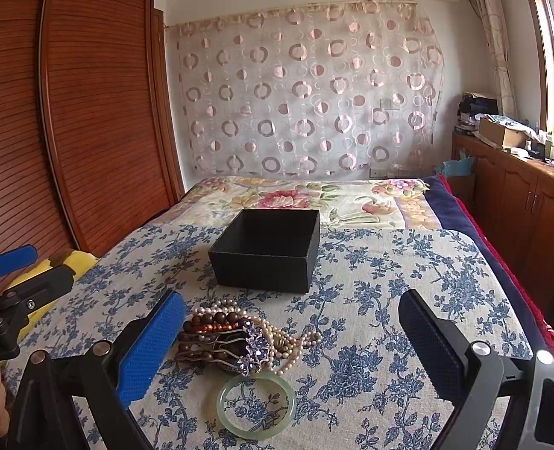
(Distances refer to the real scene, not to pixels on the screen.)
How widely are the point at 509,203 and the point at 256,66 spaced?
2.09m

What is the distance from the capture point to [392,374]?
20.1 centimetres

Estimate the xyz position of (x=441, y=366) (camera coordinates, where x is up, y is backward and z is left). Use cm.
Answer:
(-4.6, -6.3, -5.2)

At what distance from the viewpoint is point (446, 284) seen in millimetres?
288

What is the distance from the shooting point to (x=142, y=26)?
0.97 m

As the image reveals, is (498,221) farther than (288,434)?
Yes

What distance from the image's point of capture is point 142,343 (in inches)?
2.78

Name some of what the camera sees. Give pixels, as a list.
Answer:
- open black box (265, 250)
- pale green bangle (256, 408)

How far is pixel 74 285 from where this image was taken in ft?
1.21

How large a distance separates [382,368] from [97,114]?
4.070 ft

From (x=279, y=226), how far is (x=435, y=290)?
25.5cm

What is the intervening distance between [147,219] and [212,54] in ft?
5.14

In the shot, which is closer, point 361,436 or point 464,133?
point 361,436

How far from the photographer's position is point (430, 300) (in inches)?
10.73

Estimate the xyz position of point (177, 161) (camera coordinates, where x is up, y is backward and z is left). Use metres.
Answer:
(0.603, -2.343, 0.957)

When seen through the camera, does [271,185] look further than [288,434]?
Yes

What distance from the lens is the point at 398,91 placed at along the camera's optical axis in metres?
1.73

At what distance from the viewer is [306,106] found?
197.3 centimetres
